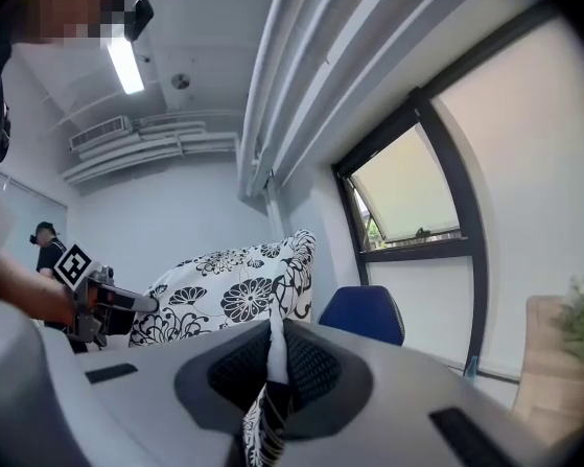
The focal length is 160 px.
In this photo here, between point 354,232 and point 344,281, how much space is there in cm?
31.1

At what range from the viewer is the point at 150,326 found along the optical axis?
196mm

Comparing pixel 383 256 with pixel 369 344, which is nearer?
pixel 369 344

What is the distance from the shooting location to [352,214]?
3.191 feet

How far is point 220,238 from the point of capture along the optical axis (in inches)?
67.02

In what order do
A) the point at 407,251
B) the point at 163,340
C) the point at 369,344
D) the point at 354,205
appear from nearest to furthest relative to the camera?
the point at 369,344 → the point at 163,340 → the point at 407,251 → the point at 354,205

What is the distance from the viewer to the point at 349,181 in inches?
40.46

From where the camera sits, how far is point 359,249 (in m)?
0.95

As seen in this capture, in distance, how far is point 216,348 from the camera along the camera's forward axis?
0.06 metres

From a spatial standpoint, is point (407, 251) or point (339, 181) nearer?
point (407, 251)

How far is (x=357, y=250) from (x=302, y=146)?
2.887ft

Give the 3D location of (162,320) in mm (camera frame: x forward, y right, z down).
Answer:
(207, -230, 155)

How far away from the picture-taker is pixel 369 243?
95.5 cm

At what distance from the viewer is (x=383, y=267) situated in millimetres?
882

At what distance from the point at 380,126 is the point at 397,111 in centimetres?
13.7

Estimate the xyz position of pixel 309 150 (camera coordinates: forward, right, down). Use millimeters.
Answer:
(1118, 139, -623)

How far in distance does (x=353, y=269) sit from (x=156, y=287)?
97.0 centimetres

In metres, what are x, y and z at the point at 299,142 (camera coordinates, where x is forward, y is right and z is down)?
(1.155, 0.064, -0.719)

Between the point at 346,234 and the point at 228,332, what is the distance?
98.5 centimetres

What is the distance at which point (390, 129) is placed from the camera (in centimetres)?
70.7

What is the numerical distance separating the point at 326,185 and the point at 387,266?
25.45 inches

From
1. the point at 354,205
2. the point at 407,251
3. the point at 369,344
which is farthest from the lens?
the point at 354,205

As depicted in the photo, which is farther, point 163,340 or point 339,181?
point 339,181
